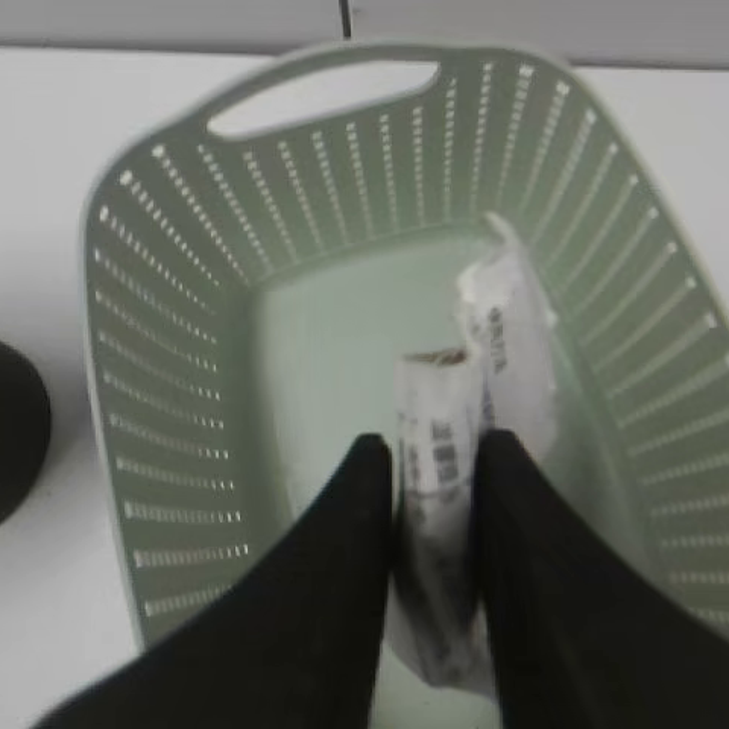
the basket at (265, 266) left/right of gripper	Left.
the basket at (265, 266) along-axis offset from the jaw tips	145 mm.
